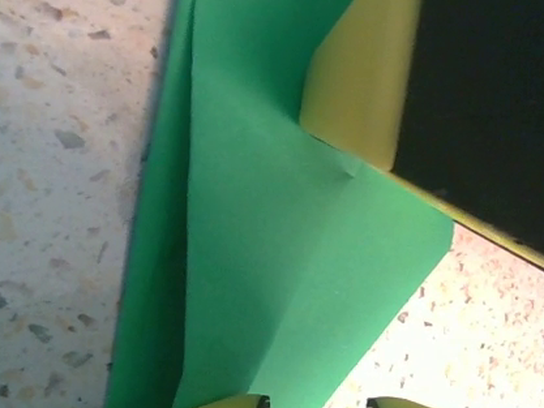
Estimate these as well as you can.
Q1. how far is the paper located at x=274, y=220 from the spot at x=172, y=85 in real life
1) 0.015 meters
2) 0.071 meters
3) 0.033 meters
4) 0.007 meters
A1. 3) 0.033 meters

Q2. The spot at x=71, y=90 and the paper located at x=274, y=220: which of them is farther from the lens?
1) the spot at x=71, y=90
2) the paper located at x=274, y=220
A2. 2) the paper located at x=274, y=220

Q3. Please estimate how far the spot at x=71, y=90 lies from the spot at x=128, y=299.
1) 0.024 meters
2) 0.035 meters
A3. 2) 0.035 meters

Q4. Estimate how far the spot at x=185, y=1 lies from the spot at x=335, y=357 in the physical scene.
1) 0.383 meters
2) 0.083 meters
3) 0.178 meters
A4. 2) 0.083 meters

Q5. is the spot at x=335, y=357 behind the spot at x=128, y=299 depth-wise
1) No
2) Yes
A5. 2) Yes

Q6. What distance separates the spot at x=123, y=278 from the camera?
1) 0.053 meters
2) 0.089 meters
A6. 2) 0.089 meters

